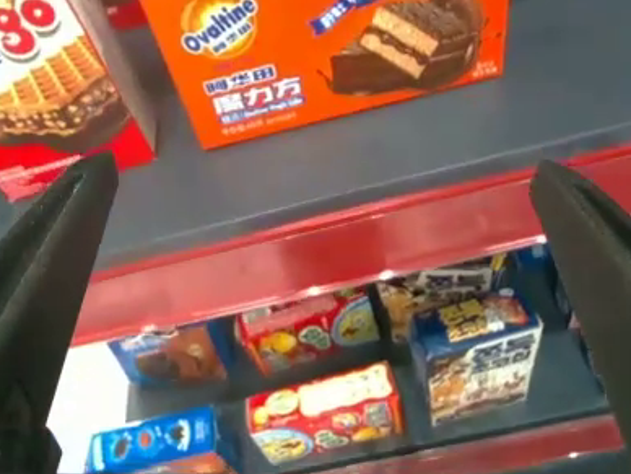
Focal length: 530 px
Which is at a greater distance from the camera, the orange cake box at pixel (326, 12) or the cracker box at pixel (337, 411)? The more distant is the cracker box.
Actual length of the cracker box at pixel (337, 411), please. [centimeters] It's about 15.3 centimeters long.
